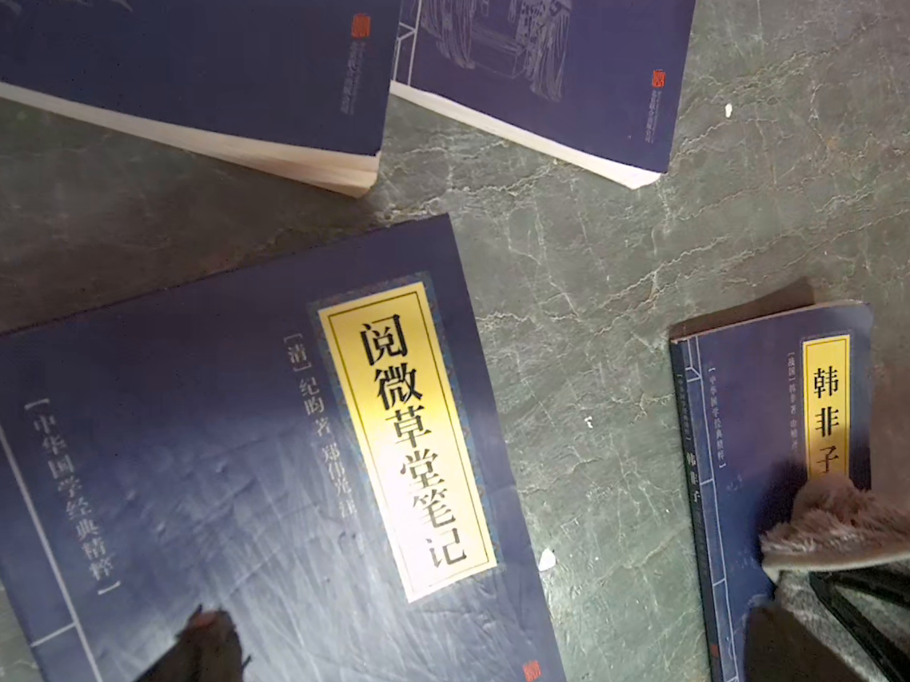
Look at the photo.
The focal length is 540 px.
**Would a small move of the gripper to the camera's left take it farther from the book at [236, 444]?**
no

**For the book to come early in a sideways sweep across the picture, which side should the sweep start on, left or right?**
left

